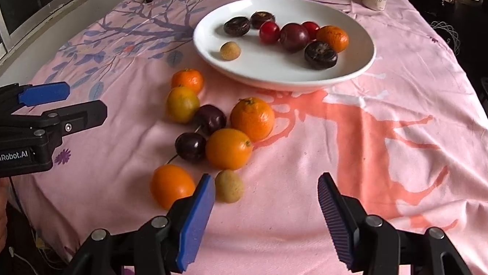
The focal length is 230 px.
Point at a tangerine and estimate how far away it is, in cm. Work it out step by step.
Location: (251, 115)
Edges: (236, 105), (271, 130)
Size in pixels = √((271 - 236)² + (130 - 105)²) = 43 px
Real size ≈ 3.8 cm
Distance from the camera = focal length × real size / size in pixels = 230 × 3.8 / 43 = 20.3 cm
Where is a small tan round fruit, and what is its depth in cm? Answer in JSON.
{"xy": [229, 183], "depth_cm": 16.2}
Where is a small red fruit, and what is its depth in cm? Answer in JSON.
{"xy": [270, 33], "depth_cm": 29.3}
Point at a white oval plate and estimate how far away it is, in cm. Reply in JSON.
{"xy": [262, 66], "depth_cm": 27.6}
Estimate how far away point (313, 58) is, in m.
0.261
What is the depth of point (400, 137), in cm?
21.2
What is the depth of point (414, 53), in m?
0.330
